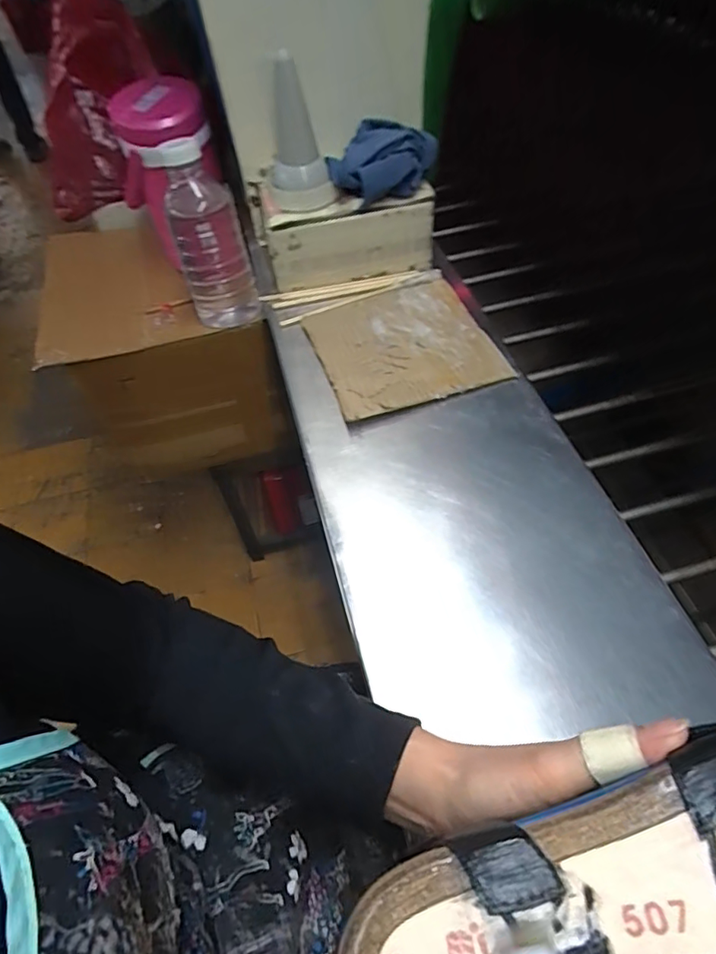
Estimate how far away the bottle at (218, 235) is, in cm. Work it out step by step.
Opposite edges: (188, 165), (232, 328)
True span: about 22.4 cm
Span in pixels = sqrt((232 - 188)^2 + (328 - 165)^2) = 169 px
Focal length: about 530 px
Depth = focal length * true span / span in pixels = 530 * 22.4 / 169 = 70.2 cm
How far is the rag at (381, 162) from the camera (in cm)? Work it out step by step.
Opposite edges: (325, 161), (436, 161)
True span: about 12.4 cm
Span in pixels = 436 - 325 = 111 px
Depth = focal length * true span / span in pixels = 530 * 12.4 / 111 = 59.2 cm
